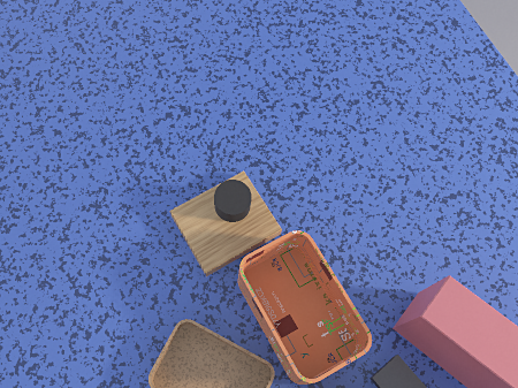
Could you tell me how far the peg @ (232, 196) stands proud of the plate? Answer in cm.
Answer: 2.0 cm.
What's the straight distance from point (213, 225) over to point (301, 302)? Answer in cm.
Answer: 9.4 cm.
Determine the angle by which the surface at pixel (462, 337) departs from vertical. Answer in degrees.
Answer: 89°.
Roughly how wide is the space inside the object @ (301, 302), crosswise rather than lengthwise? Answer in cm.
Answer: 5.7 cm.
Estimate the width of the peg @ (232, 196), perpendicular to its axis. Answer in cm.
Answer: 3.0 cm.
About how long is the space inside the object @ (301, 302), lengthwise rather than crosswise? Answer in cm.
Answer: 9.7 cm.
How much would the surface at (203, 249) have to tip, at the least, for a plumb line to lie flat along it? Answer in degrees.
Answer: 90°.
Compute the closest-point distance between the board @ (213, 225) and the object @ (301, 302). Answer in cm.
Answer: 1.0 cm.
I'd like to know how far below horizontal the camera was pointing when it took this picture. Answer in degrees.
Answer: 69°.
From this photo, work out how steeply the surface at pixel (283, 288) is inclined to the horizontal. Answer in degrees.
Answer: 0°.
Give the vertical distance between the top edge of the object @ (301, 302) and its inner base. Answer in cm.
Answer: 4.2 cm.
